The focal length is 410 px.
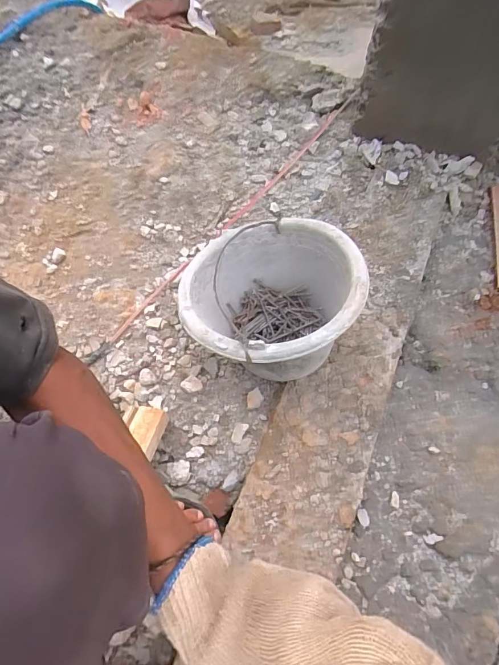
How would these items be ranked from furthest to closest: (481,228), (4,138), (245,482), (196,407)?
1. (4,138)
2. (481,228)
3. (196,407)
4. (245,482)

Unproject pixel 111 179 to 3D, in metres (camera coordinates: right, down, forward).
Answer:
(-0.306, -0.340, 0.911)

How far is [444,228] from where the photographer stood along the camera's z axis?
0.80m

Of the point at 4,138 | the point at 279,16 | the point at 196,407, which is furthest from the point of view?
the point at 279,16

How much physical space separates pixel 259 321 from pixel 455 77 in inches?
20.48

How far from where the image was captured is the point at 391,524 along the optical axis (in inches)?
23.07

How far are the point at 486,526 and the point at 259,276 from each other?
49.7 cm

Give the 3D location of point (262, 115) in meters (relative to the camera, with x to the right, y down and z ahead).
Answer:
(0.030, -0.510, 0.965)

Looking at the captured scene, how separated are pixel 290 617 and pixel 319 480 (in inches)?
14.11

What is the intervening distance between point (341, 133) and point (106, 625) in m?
0.95

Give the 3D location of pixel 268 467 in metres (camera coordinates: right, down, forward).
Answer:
(0.026, 0.192, 0.586)

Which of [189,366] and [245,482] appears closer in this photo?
[245,482]

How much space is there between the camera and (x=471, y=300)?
28.47 inches

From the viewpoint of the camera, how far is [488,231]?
2.647 ft

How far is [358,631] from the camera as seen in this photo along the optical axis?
217 millimetres

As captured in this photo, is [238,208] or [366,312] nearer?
[366,312]

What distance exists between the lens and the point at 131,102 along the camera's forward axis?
0.98 meters

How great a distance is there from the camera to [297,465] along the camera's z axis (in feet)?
1.93

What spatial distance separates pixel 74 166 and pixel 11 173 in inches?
5.15

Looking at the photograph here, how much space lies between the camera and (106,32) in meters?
1.06

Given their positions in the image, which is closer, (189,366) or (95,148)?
(189,366)

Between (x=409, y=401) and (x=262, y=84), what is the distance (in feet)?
2.64

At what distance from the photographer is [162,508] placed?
30.2 cm
